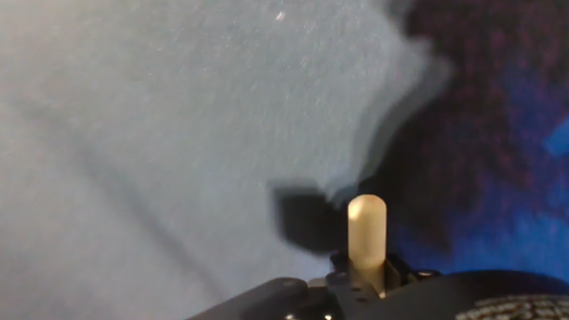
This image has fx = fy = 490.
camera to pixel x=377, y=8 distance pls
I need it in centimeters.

19.9 cm

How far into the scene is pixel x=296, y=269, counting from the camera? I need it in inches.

9.7 in

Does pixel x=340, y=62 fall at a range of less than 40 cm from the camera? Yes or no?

yes

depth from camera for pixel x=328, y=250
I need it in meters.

0.240 m

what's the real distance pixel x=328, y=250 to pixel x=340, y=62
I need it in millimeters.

91 mm

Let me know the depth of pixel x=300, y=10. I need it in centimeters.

20.2 cm

